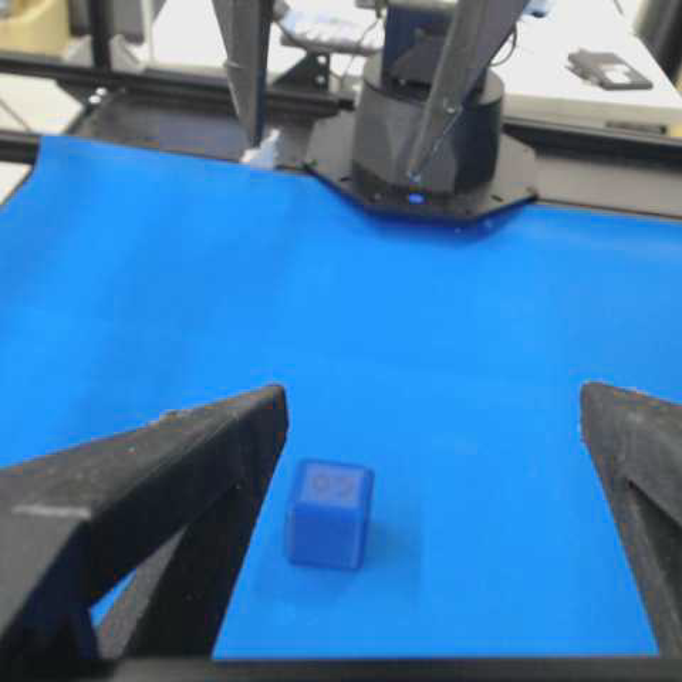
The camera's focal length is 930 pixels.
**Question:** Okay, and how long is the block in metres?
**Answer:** Around 0.054 m

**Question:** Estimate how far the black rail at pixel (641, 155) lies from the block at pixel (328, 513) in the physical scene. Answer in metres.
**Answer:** Around 0.602 m

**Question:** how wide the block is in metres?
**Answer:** Around 0.037 m

